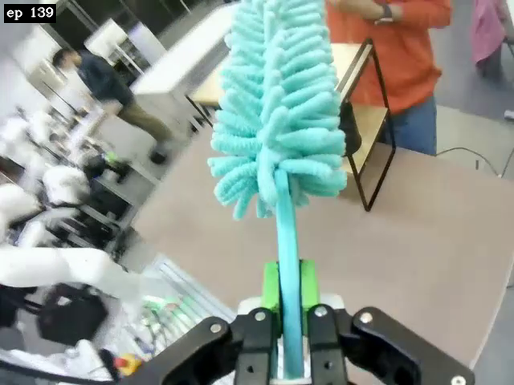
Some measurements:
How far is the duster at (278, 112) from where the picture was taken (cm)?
12.9 centimeters
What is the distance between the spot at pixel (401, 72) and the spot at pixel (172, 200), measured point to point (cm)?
86.7 centimeters
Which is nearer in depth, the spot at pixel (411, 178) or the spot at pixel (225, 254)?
The spot at pixel (411, 178)
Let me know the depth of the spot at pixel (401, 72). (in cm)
64.7 centimeters
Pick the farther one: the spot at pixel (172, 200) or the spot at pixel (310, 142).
The spot at pixel (172, 200)
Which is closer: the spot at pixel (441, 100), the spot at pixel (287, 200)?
The spot at pixel (287, 200)
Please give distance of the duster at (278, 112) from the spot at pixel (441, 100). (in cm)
206.0 centimeters
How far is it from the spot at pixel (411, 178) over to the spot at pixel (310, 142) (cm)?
63.3 centimeters
